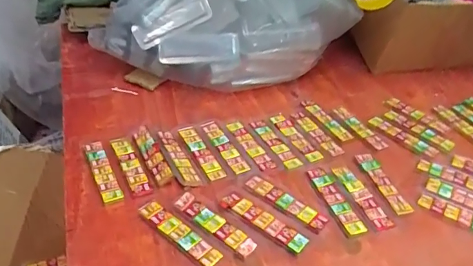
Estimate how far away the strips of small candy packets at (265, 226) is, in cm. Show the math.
Edge pixels: (223, 196), (304, 248)
Real size ≈ 11.9 cm
Apparent size = √((304 - 223)² + (248 - 196)²) = 96 px
Focal length ≈ 420 px
Depth = focal length · real size / apparent size = 420 · 11.9 / 96 = 52.1 cm
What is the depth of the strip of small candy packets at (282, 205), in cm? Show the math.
Edge pixels: (248, 179), (324, 226)
Real size ≈ 11.7 cm
Apparent size = √((324 - 248)² + (226 - 179)²) = 89 px
Depth = focal length · real size / apparent size = 420 · 11.7 / 89 = 55.2 cm
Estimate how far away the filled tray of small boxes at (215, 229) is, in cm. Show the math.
Edge pixels: (180, 196), (251, 252)
Real size ≈ 11.1 cm
Apparent size = √((251 - 180)² + (252 - 196)²) = 90 px
Depth = focal length · real size / apparent size = 420 · 11.1 / 90 = 51.8 cm
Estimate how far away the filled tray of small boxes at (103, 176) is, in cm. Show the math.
Edge pixels: (91, 142), (114, 202)
Real size ≈ 8.7 cm
Apparent size = √((114 - 91)² + (202 - 142)²) = 64 px
Depth = focal length · real size / apparent size = 420 · 8.7 / 64 = 57.1 cm
